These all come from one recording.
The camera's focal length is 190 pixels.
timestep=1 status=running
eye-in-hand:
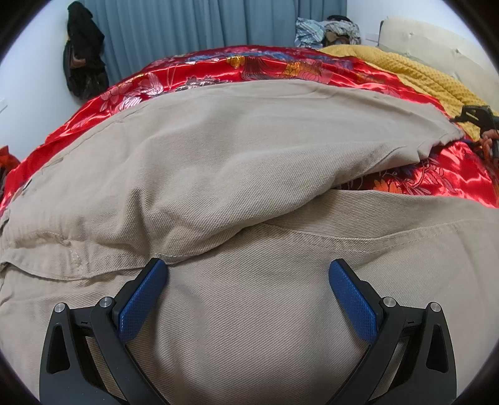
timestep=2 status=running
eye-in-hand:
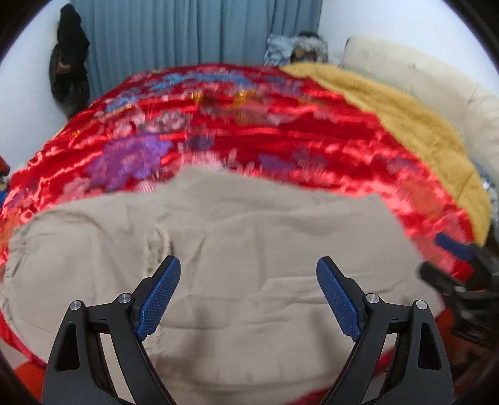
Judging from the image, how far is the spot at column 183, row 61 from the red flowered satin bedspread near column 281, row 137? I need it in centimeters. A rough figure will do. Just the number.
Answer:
218
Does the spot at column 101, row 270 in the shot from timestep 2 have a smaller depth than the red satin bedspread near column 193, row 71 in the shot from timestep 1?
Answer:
yes
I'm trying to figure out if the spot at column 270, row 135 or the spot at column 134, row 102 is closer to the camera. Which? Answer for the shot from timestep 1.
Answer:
spot at column 270, row 135
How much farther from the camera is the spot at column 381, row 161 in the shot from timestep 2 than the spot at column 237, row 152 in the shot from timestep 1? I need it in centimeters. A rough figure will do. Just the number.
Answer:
23
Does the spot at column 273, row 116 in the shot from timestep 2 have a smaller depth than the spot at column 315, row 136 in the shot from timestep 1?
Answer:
no
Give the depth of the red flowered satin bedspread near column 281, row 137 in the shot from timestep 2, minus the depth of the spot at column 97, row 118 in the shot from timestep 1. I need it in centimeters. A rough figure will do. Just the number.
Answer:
17
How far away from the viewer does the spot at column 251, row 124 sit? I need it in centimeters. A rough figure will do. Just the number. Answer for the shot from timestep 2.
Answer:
41
